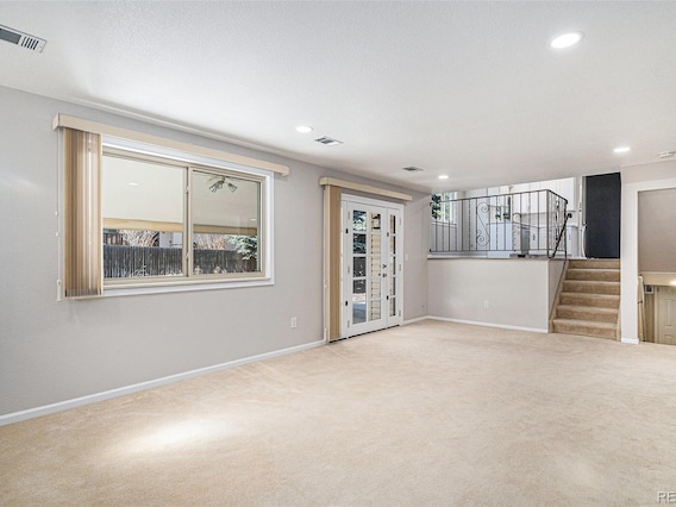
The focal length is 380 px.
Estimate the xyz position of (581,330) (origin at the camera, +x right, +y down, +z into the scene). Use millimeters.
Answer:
(3782, 1192, 5802)

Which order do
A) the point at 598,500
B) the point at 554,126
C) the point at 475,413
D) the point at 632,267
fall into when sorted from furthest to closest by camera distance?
the point at 632,267 → the point at 554,126 → the point at 475,413 → the point at 598,500

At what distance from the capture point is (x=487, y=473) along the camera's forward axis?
2.16 metres

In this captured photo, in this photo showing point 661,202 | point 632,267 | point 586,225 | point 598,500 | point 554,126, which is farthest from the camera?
point 586,225

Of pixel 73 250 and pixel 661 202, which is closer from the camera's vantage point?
pixel 73 250

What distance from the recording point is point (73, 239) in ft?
10.5

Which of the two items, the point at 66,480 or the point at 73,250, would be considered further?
the point at 73,250

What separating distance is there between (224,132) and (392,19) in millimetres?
2466

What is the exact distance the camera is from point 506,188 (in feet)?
33.8

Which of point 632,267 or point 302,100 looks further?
point 632,267

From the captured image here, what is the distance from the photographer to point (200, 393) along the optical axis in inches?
139

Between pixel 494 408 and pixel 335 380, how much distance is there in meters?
1.51

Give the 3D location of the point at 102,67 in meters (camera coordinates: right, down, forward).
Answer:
(-1.57, -1.25, 2.64)

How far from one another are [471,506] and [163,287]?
125 inches

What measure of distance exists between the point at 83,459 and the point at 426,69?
3.29 m

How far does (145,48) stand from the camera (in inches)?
93.7

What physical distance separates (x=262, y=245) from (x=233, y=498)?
10.2ft

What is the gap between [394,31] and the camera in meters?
2.12

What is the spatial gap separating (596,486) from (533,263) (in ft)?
15.6

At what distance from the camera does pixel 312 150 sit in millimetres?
4602

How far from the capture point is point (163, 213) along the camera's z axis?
12.9 feet

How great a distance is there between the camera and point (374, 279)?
246 inches

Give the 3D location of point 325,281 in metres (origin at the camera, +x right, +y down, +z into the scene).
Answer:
(-0.17, 0.39, 5.37)
